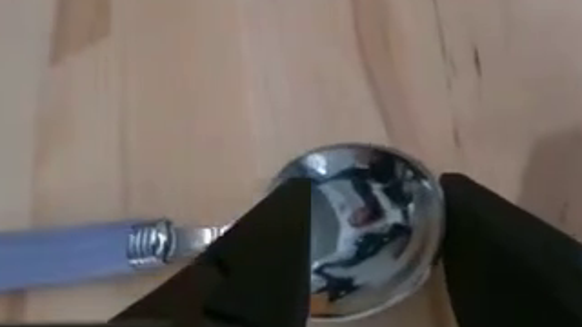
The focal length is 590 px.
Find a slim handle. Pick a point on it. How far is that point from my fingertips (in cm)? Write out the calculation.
Where the fingertips would meet: pixel (379, 199), depth ≈ 10.9 cm
Slim handle: pixel (17, 260), depth ≈ 17.3 cm
Forward = object depth - fingertip depth = 17.3 - 10.9 = 6.4 cm
Right of the fingertips ≈ -10.1 cm
Down from the fingertips ≈ 2.9 cm
Total distance = √(forward² + right² + down²) = √(6.4² + (-10.1)² + 2.9²) = 12.3 cm
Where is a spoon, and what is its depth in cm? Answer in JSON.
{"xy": [377, 200], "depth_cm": 10.1}
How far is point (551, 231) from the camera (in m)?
0.080
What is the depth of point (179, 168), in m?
0.158
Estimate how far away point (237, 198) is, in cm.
14.5
